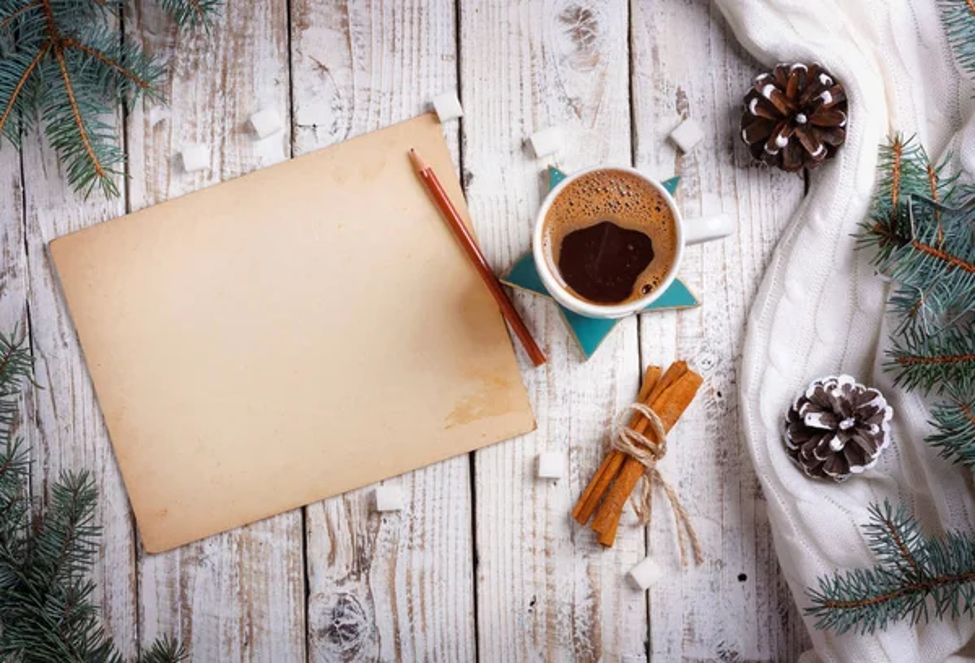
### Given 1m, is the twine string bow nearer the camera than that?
Yes

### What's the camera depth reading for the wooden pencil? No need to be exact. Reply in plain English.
The distance from the camera to the wooden pencil is 0.71m.

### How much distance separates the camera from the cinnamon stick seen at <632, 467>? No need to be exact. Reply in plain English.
The cinnamon stick seen at <632, 467> sits 0.71m from the camera.

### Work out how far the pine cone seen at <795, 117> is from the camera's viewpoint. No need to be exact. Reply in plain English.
From the viewpoint of this photo, the pine cone seen at <795, 117> is 0.69m away.

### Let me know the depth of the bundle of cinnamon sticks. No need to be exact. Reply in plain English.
Relative to the camera, the bundle of cinnamon sticks sits at a depth of 0.71m.

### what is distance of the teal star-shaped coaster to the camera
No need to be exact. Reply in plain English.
From the lens, the teal star-shaped coaster is about 0.71m away.

